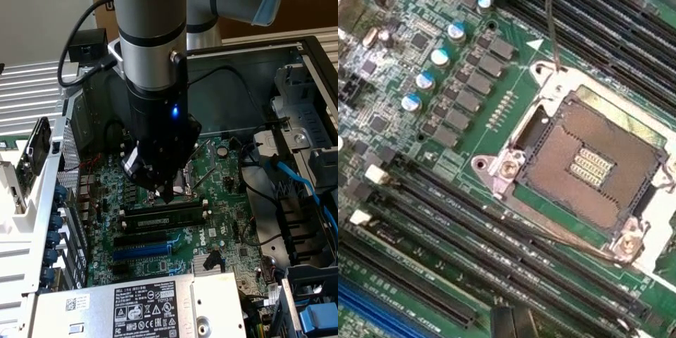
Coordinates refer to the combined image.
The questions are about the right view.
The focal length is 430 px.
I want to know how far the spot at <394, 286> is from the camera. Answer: 20.4 centimeters
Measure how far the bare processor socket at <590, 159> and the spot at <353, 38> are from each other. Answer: 13.4 centimeters
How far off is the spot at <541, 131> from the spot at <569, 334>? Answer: 10.2 centimeters
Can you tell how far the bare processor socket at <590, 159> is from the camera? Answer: 22.0 centimeters
